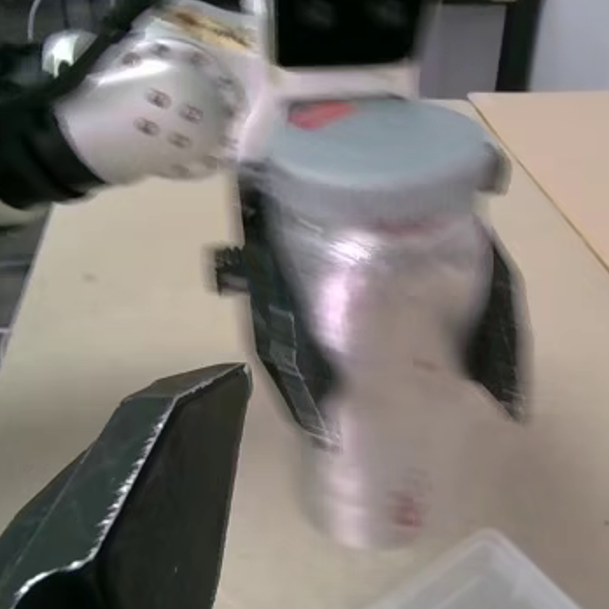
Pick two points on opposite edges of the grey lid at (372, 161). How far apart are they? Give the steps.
Physical size ≈ 5.1 cm
Opposite edges: (266, 161), (503, 161)
Size in pixels = 503 - 266 = 237 px
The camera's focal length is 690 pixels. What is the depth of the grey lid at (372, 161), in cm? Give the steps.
Depth = focal length × physical size / size in pixels = 690 × 5.1 / 237 = 14.8 cm
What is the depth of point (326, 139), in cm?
15.4
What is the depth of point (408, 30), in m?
0.176
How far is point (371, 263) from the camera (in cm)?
13.9
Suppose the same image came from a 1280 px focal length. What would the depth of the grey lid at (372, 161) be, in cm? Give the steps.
Depth = focal length × physical size / size in pixels = 1280 × 5.1 / 237 = 27.5 cm
